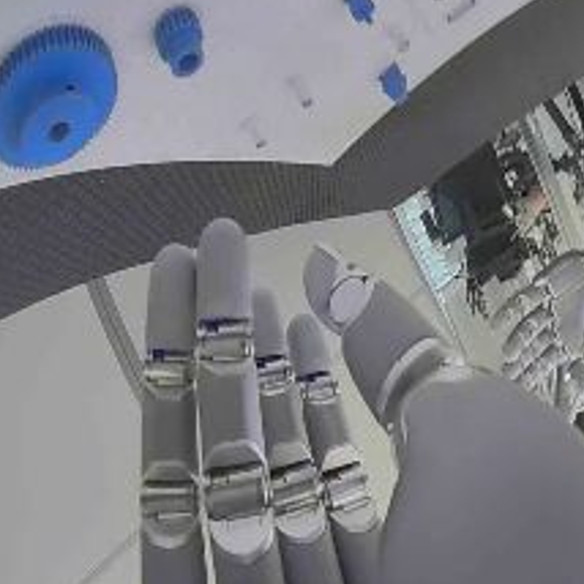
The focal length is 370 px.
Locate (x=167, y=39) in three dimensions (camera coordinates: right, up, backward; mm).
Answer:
(-63, 95, -166)

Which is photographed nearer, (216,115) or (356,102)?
(216,115)

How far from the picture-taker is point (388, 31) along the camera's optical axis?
0.26 metres

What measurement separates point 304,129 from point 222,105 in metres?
0.11

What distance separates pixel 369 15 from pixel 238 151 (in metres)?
0.15

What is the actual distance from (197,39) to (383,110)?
0.26 metres

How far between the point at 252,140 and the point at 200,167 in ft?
0.16

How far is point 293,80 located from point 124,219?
165 millimetres

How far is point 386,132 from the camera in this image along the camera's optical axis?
1.473 ft

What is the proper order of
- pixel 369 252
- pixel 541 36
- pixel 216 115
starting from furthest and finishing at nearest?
pixel 369 252, pixel 541 36, pixel 216 115

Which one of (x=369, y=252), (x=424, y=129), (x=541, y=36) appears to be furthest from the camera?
(x=369, y=252)

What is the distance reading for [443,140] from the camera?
1.867 feet

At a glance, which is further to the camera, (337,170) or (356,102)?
(337,170)

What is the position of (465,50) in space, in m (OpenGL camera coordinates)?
(0.157, 0.207, -0.330)

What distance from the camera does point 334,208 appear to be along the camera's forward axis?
626 millimetres

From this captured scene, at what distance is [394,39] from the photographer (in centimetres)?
26.0

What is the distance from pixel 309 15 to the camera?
0.22 m

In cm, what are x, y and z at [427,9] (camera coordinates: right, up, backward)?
(8.3, 17.1, -23.9)

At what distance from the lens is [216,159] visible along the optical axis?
32.0 cm

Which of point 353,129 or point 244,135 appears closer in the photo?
point 244,135

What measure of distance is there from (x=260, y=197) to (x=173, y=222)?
0.361 feet

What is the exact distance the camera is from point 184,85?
0.22 m

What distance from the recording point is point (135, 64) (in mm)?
183
